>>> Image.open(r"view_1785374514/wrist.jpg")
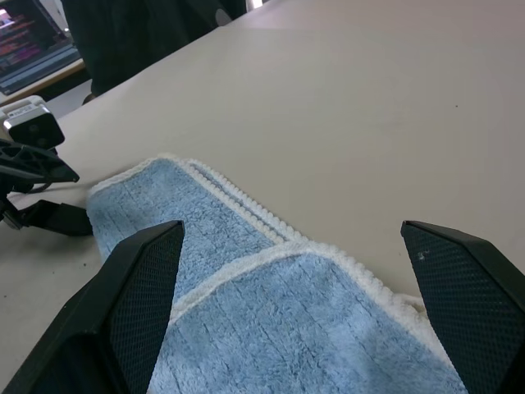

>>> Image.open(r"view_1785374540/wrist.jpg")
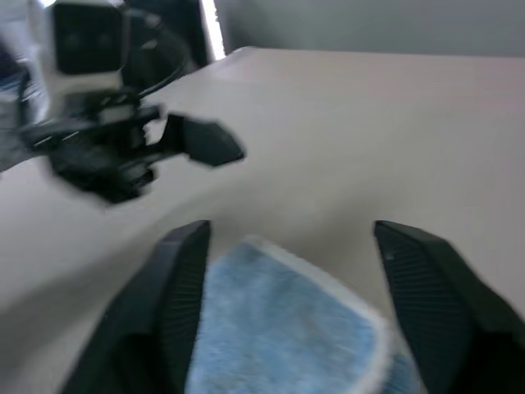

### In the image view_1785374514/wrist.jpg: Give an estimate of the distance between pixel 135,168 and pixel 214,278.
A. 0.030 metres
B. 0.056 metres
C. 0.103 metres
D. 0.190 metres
D

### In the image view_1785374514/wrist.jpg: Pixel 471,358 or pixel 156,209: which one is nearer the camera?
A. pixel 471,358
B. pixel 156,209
A

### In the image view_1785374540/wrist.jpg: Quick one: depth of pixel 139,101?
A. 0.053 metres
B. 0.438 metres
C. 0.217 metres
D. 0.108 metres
C

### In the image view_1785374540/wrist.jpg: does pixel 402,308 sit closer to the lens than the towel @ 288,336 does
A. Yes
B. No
A

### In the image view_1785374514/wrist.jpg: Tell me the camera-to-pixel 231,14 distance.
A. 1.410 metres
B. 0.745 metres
B

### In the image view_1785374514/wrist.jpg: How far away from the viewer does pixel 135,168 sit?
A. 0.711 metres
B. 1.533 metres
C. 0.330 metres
C

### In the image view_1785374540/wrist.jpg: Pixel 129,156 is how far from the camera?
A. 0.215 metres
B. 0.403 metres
A

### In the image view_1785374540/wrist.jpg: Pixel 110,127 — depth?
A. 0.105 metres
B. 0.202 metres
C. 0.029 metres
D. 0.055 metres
B

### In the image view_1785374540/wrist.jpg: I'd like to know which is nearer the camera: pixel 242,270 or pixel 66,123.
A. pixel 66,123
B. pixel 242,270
A

